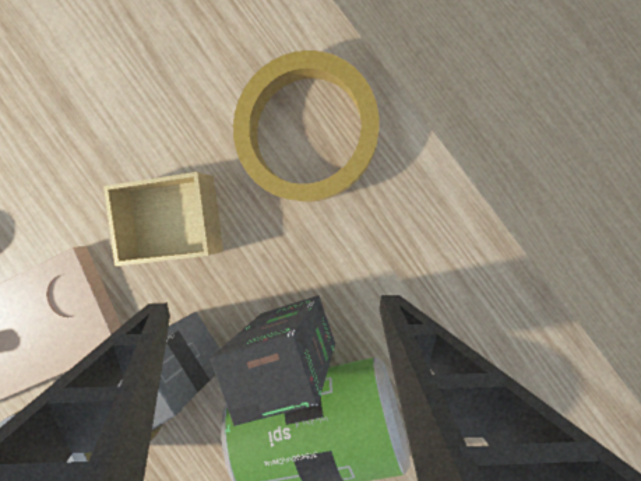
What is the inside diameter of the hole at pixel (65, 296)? 3.5 centimetres
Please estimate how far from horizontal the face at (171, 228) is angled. 0 deg
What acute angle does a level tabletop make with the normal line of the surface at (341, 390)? 37 deg
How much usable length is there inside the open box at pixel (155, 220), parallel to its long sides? 6.6 centimetres
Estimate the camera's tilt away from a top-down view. 7 deg
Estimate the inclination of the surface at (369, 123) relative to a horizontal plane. 0 deg
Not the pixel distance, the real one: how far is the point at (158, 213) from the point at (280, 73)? 13.8 centimetres
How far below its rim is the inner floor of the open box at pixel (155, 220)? 3.1 centimetres
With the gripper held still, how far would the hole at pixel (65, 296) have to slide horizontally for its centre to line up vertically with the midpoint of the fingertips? 21.7 centimetres
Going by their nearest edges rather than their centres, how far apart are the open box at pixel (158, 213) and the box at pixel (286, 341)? 5.5 centimetres
